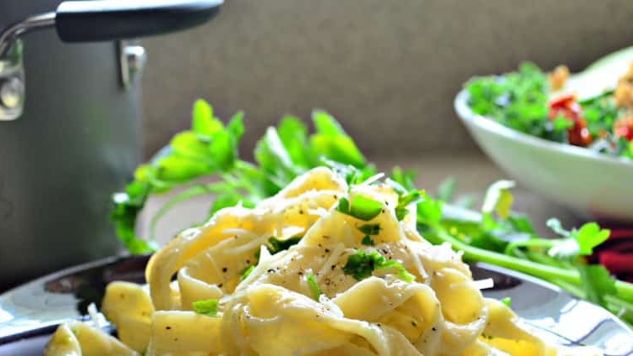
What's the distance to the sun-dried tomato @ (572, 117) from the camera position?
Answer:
78.4cm.
